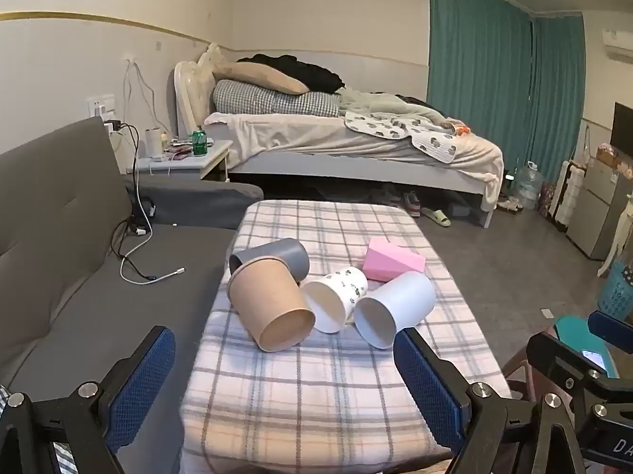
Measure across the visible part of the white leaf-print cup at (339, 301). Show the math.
Real size ≈ 6.2 cm
Endpoints: (328, 274), (347, 320)
Size in the image = √((347 − 328)² + (320 − 274)²) = 50 px
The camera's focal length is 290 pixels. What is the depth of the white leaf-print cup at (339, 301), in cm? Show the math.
Distance from the camera = focal length × real size ÷ size in the image = 290 × 6.2 ÷ 50 = 36.0 cm
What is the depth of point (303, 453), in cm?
22.7
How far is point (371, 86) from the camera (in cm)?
265.4
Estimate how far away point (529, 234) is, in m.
1.703
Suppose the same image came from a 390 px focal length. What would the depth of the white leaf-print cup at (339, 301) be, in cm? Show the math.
Distance from the camera = focal length × real size ÷ size in the image = 390 × 6.2 ÷ 50 = 48.4 cm
